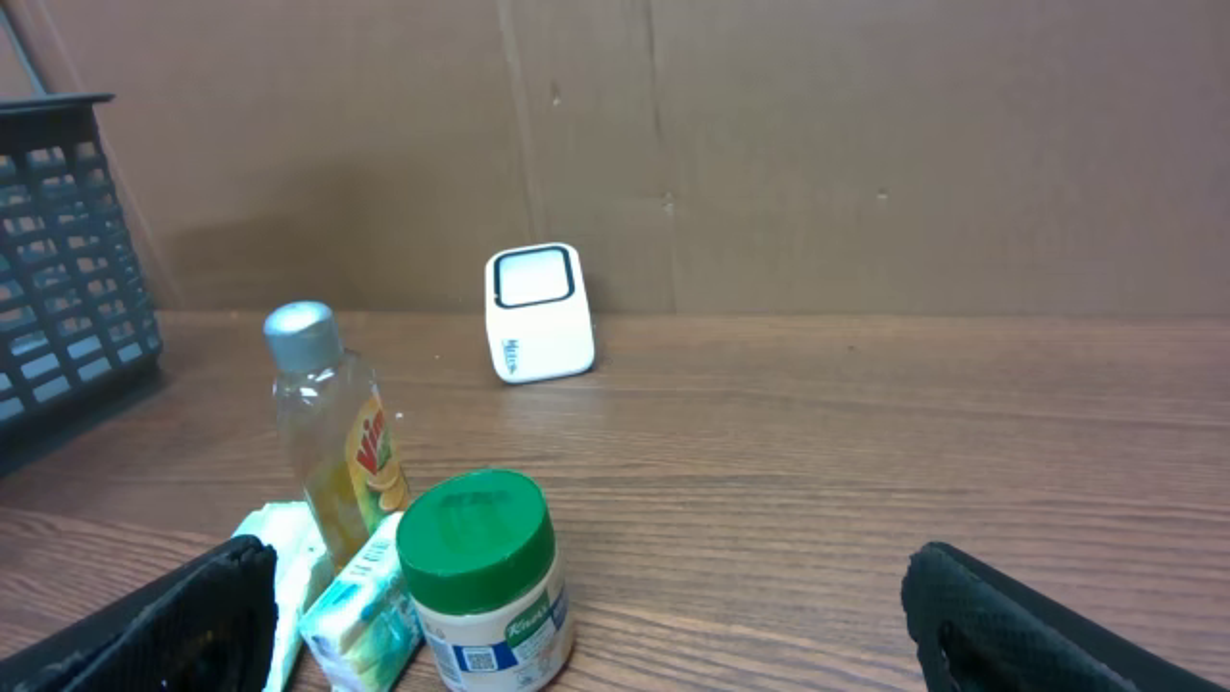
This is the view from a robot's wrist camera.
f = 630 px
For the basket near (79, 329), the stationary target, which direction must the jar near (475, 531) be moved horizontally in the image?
left
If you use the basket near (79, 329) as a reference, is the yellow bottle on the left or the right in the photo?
right
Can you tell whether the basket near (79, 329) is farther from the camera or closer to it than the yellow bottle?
farther
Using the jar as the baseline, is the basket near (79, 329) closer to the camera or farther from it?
farther
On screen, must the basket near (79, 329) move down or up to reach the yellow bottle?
down
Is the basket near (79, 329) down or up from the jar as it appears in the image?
up
